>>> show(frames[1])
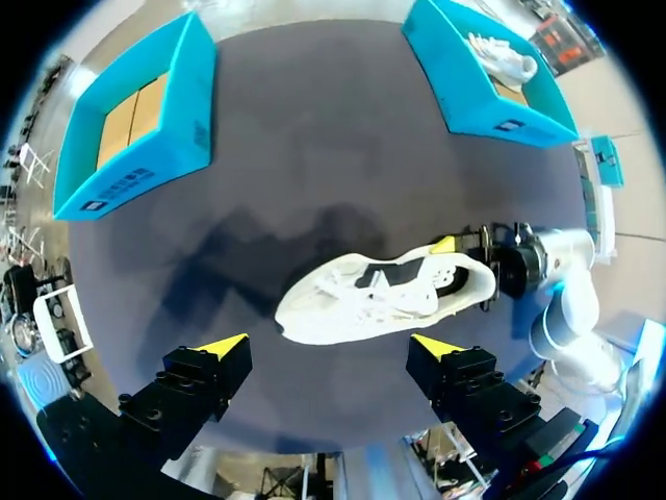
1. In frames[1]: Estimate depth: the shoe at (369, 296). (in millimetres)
250 millimeters
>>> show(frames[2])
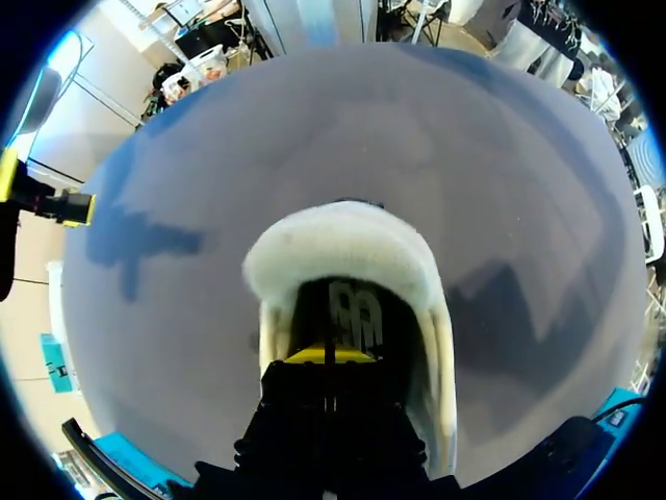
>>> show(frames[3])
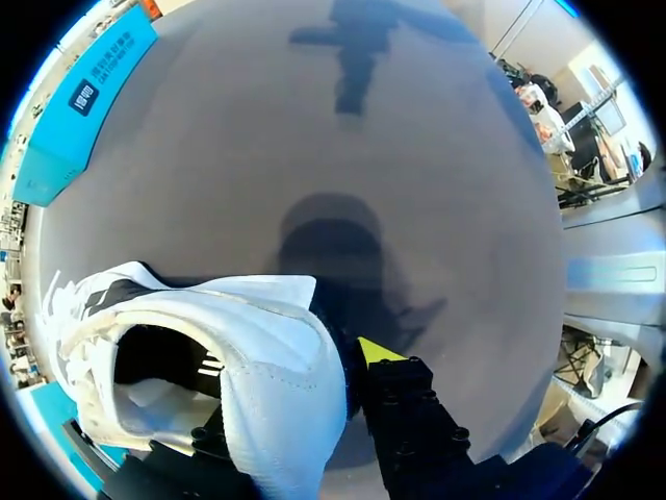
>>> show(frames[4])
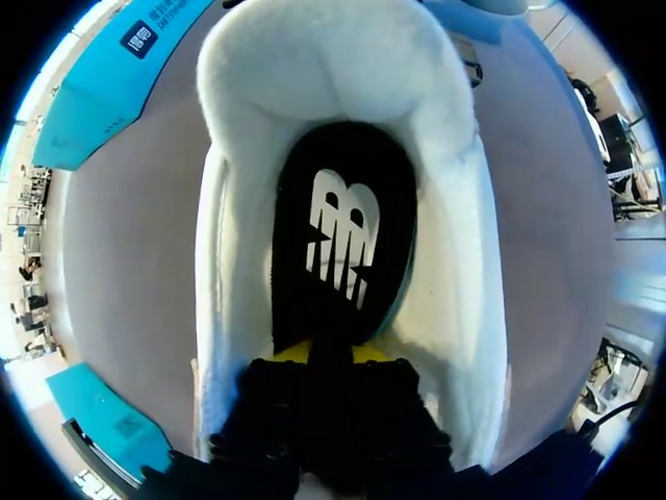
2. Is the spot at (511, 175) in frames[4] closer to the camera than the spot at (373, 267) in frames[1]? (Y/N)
Y
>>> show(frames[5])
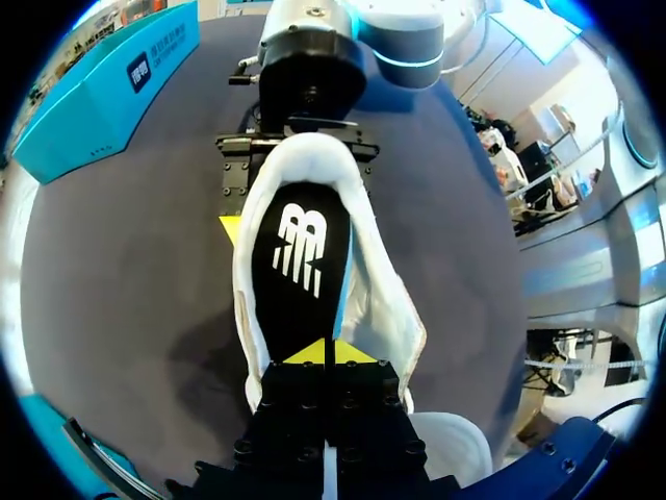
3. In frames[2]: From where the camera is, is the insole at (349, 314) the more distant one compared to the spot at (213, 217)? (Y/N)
N
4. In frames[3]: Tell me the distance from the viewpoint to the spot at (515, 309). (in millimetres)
145 millimeters
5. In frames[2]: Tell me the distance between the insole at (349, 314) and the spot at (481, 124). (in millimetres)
226 millimeters
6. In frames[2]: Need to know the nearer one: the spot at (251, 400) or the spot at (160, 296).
the spot at (251, 400)
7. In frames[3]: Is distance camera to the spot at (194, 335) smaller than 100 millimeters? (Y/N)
Y
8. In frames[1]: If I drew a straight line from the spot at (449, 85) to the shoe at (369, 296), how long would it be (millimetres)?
368 millimeters
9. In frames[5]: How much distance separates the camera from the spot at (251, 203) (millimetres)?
111 millimeters
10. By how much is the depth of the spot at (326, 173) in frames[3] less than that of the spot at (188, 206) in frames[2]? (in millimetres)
40 millimeters
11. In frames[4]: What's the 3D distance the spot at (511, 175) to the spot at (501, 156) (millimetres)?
17 millimeters
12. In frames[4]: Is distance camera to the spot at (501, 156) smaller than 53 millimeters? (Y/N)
N
